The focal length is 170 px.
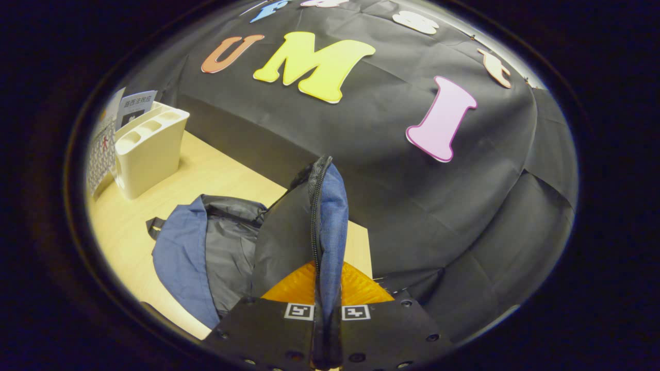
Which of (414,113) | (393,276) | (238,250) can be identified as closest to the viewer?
(238,250)

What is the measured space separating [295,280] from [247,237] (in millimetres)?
252

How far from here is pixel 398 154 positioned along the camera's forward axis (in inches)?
17.16

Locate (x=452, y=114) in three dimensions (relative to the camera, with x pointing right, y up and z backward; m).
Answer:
(0.365, 0.285, -0.328)

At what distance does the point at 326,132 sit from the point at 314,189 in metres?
0.395

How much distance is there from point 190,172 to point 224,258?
1.179 feet

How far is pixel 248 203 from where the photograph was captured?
0.351m

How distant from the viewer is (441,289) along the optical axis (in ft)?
1.553

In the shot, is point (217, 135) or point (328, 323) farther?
point (217, 135)

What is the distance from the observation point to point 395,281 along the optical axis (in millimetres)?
640

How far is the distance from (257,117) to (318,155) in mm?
271

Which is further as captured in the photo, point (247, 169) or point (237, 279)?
point (247, 169)

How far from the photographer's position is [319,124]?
45.5cm

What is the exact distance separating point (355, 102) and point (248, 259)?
51.6 centimetres

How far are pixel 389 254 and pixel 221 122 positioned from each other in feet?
2.940

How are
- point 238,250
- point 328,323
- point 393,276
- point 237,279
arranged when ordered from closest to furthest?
1. point 328,323
2. point 237,279
3. point 238,250
4. point 393,276

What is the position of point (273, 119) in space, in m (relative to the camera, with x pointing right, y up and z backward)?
(-0.176, 0.301, -0.472)

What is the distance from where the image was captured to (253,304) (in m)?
0.063

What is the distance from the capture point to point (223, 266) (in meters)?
0.234

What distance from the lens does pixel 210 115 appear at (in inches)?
19.71

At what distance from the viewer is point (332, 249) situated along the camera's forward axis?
11.3 cm

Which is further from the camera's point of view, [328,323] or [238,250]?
[238,250]

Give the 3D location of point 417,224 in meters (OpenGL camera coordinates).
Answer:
(0.313, -0.092, -0.520)
